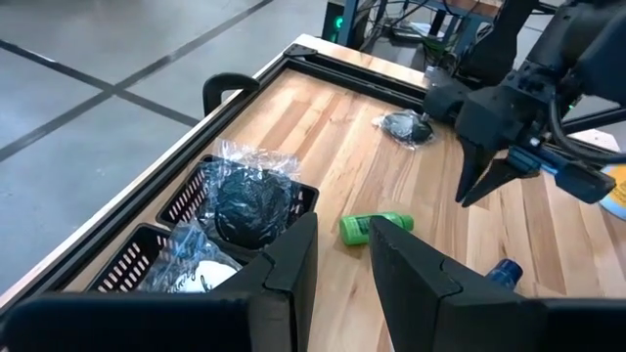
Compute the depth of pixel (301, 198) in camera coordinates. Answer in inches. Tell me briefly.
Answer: From the viewpoint of this photo, pixel (301, 198) is 15.6 inches away.
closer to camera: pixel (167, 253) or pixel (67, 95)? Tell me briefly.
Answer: In the depth comparison of pixel (167, 253) and pixel (67, 95), the closer one is pixel (167, 253).
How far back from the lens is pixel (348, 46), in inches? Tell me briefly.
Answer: Relative to the camera, pixel (348, 46) sits at a depth of 73.7 inches.
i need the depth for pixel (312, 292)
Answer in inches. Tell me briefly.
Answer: Pixel (312, 292) lies at roughly 3.6 inches from the camera.
